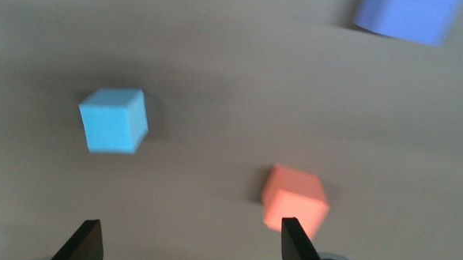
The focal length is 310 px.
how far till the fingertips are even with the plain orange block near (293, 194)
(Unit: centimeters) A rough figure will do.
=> approximately 22 centimeters
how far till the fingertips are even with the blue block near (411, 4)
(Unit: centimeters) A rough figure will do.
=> approximately 13 centimeters
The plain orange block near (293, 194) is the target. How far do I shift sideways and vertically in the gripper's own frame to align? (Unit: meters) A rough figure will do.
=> right 0.12 meters and down 0.07 meters
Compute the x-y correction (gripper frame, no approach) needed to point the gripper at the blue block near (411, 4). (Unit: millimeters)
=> right 195 millimeters and up 145 millimeters
